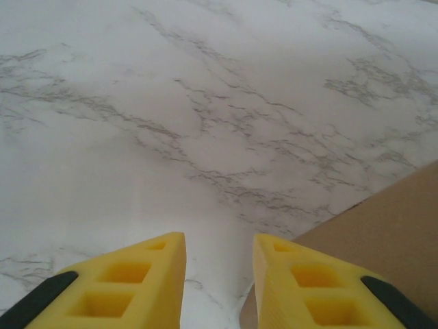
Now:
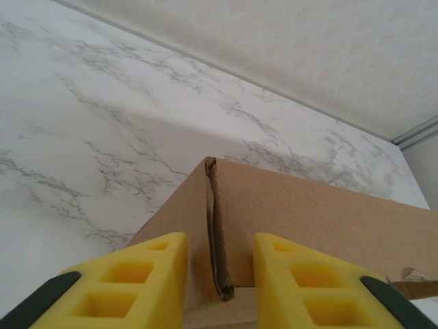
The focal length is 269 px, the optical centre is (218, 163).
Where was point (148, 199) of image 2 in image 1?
[247, 136]
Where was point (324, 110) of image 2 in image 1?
out of view
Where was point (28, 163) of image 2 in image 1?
[126, 108]
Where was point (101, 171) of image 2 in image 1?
[195, 109]
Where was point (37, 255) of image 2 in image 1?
[151, 197]
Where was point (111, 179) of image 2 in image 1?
[207, 117]
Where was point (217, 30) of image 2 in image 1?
out of view
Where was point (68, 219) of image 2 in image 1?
[171, 162]
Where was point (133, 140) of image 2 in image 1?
[223, 72]
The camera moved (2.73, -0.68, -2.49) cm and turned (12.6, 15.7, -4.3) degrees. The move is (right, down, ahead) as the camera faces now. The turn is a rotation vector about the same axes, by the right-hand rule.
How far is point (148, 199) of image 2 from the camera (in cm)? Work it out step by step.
In image 1: (247, 136)
Lens distortion: small
Corrected for the turn = (247, 136) rotated by (-12.6, -15.7, 4.3) degrees = (172, 195)
Shift in x = 172 - 148 = 24 px
Pixels from centre = 172 - 218 = -46 px
Depth = (focal length * move right - pixels from centre * move ahead) / shift = (269 * 2.73 - (-46) * (-2.49)) / 24 = (734.37 - 114.54) / 24 = 619.83 / 24 = 25.8 cm
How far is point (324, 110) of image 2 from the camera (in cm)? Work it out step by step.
In image 1: out of view, so can't triangulate
Depth by eye: about 58.7 cm
